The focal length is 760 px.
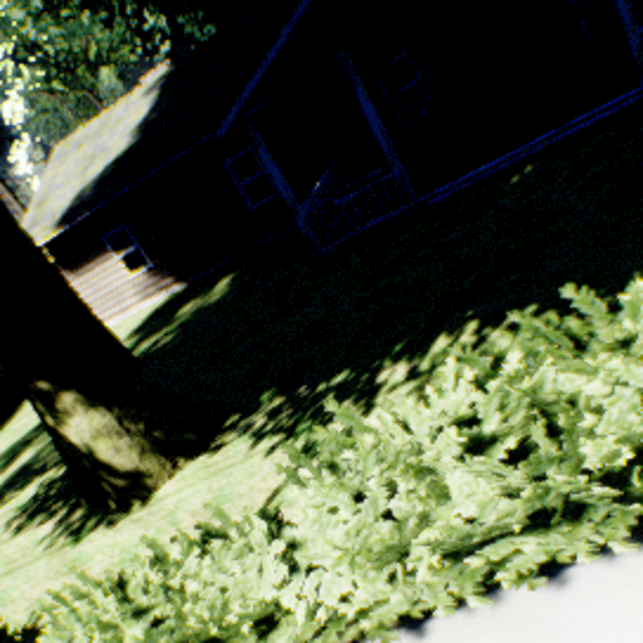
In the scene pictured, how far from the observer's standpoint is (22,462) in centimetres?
1703

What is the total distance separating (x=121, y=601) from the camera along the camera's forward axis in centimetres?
677

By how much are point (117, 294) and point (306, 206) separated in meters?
9.83

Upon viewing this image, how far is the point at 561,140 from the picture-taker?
1635cm

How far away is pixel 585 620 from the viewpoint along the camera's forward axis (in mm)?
4956

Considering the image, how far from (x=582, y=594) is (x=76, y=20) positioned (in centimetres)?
3590

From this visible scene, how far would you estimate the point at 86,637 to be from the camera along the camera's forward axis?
22.0 feet

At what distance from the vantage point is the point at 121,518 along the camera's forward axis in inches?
433

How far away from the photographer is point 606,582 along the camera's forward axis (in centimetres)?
517

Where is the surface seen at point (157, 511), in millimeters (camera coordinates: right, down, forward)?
(-2397, 2812, 10558)

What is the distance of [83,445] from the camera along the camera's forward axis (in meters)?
11.0

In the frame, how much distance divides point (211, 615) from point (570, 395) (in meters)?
3.49

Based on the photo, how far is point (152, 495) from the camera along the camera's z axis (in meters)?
11.2

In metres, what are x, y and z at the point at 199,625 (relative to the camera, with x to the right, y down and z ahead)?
(-1.09, 2.73, 6.33)

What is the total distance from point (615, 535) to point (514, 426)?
42.2 inches

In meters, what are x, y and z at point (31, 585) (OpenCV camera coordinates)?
(-4.32, 3.95, 10.57)
